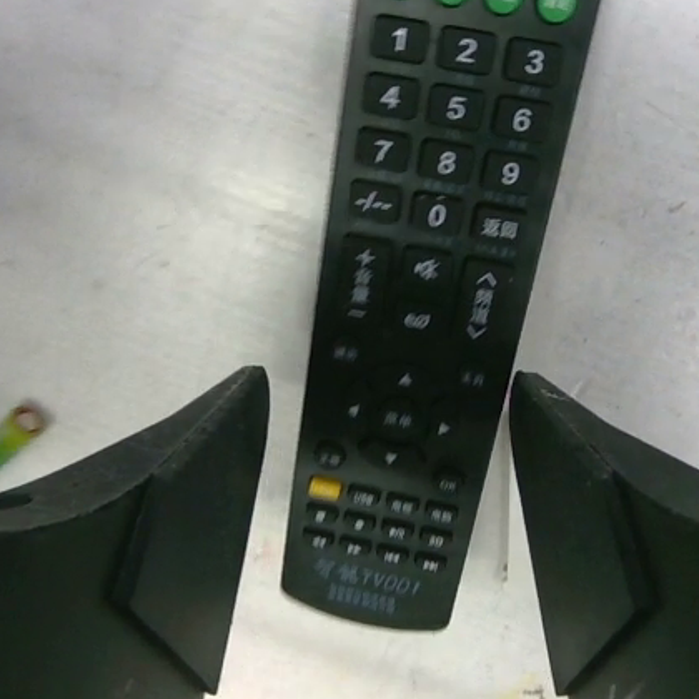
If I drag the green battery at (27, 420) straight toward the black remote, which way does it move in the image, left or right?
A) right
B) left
A)
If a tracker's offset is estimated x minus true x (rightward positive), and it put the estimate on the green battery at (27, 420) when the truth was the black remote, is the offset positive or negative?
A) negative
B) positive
A)
